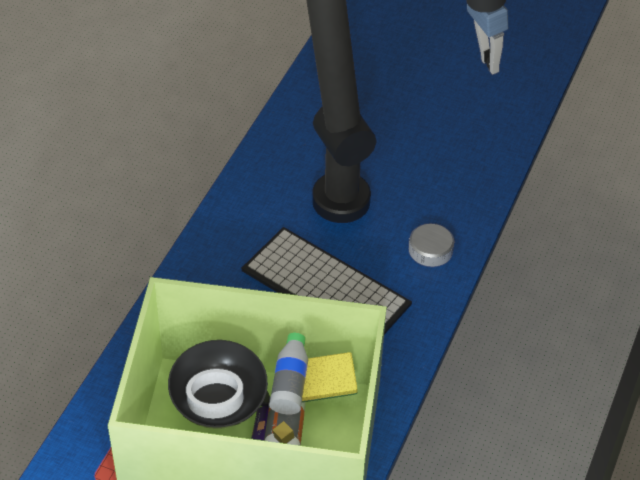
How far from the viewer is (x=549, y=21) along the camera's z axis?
10.526ft

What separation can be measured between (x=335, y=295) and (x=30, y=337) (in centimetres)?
121.1

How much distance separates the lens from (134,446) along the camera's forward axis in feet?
7.427

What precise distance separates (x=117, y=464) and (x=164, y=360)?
0.306 meters

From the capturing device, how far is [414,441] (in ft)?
11.238

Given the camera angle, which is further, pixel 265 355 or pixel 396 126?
pixel 396 126

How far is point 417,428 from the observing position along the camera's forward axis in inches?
135.80

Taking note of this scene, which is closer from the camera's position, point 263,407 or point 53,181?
point 263,407

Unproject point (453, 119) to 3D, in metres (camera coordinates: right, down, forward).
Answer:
(0.278, -0.251, 2.999)

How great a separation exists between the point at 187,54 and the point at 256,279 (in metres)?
1.737

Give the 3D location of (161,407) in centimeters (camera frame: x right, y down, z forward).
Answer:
(-27.7, 29.2, 251.2)

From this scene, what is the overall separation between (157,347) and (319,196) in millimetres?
486

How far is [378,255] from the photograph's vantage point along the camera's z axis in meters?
2.753

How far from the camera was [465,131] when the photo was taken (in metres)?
2.976

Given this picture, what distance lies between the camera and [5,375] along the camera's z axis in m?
3.526

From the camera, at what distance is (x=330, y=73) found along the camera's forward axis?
251.9cm

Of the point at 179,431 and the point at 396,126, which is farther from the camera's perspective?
the point at 396,126
